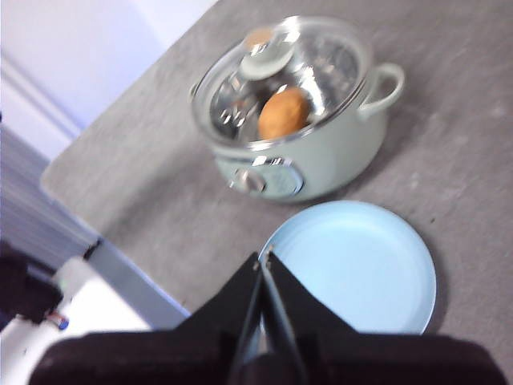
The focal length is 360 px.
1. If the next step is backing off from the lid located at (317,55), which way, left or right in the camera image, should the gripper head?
left
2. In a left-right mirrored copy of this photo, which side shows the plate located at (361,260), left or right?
left
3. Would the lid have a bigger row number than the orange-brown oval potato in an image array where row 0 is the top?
no
